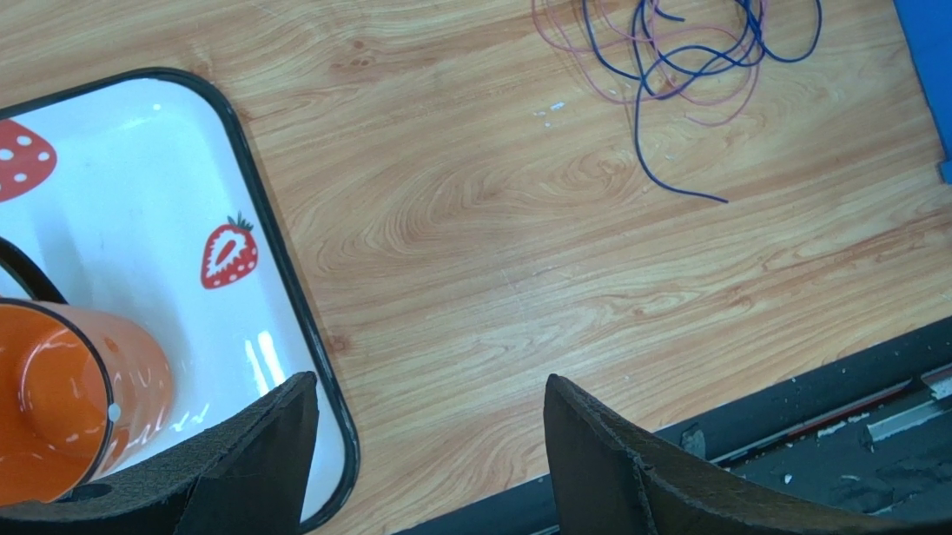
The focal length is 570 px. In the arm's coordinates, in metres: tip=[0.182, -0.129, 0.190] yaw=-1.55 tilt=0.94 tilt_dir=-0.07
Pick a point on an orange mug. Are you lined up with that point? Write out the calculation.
Orange mug: at (26, 389)
Spot straight below the gripper: (393, 368)
Offset right in the image: about -0.193 m
Offset up in the image: about -0.013 m
Image right, in the arm's axes = (cos(yaw), sin(yaw)) = (cos(-1.55), sin(-1.55)) = (0.021, -1.000)
Image up, in the arm's axes = (-sin(yaw), cos(yaw)) = (1.000, 0.021)
Move = offset right * image right + offset up * image up = -0.193 * (0.021, -1.000) + (-0.013) * (1.000, 0.021) = (-0.017, 0.193) m
Goal = tip + move = (0.182, -0.129) + (-0.017, 0.193) = (0.165, 0.064) m
Length of the move = sqrt((-0.017)^2 + 0.193^2) = 0.194 m
Lined up (within 0.02 m)? 0.194 >= 0.02, so no
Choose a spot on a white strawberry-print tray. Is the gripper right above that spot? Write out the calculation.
White strawberry-print tray: at (102, 175)
Spot straight below the gripper: (393, 368)
Offset right in the image: about -0.163 m
Offset up in the image: about 0.105 m
Image right, in the arm's axes = (cos(yaw), sin(yaw)) = (cos(-1.55), sin(-1.55)) = (0.021, -1.000)
Image up, in the arm's axes = (-sin(yaw), cos(yaw)) = (1.000, 0.021)
Move = offset right * image right + offset up * image up = -0.163 * (0.021, -1.000) + 0.105 * (1.000, 0.021) = (0.102, 0.165) m
Goal = tip + move = (0.182, -0.129) + (0.102, 0.165) = (0.284, 0.036) m
Length of the move = sqrt(0.102^2 + 0.165^2) = 0.194 m
Lined up (within 0.02 m)? 0.194 >= 0.02, so no
